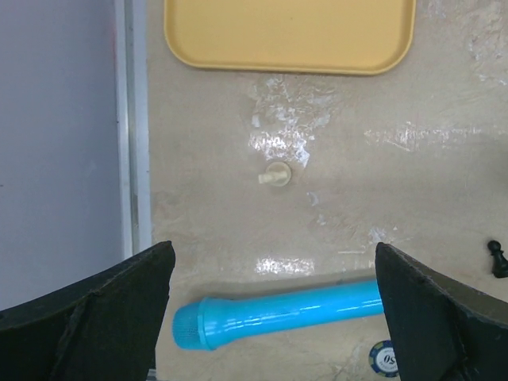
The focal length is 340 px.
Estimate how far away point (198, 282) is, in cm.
35.3
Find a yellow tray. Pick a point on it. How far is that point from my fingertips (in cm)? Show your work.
Where the fingertips would meet: pixel (274, 249), depth ≈ 14.8 cm
Yellow tray: pixel (311, 36), depth ≈ 30.6 cm
Ahead = object depth − fingertip depth = 30.6 − 14.8 = 15.8 cm
Right of the fingertips ≈ 2.5 cm
Down from the fingertips ≈ -16.6 cm
Total distance = √(ahead² + right² + down²) = √(15.8² + 2.5² + (-16.6)²) = 23.1 cm
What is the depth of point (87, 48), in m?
0.330
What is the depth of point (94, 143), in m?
0.349
